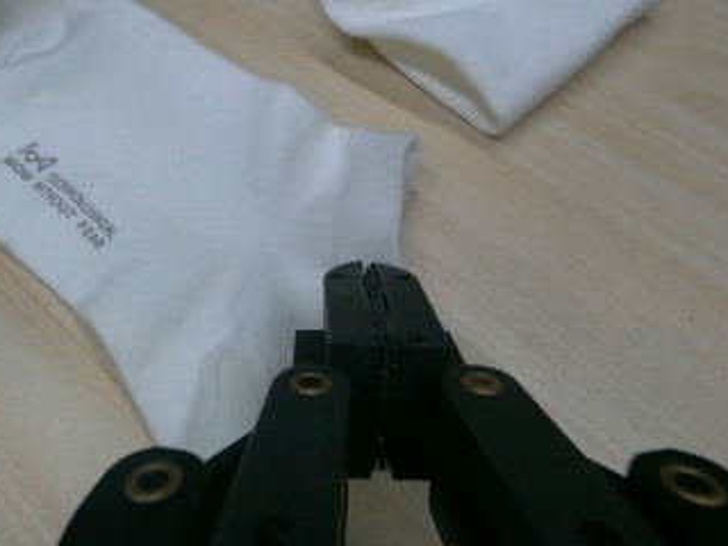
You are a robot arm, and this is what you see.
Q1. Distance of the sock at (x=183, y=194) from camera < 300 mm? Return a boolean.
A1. True

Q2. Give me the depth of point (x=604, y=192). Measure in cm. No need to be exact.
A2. Around 14 cm.

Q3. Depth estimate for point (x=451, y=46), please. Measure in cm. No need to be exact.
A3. Roughly 13 cm.

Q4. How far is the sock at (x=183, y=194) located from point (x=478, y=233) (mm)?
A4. Approximately 77 mm.

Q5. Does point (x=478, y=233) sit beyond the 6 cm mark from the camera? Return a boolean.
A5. True

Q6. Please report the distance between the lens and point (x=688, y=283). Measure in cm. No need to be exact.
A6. Roughly 13 cm from the viewpoint.

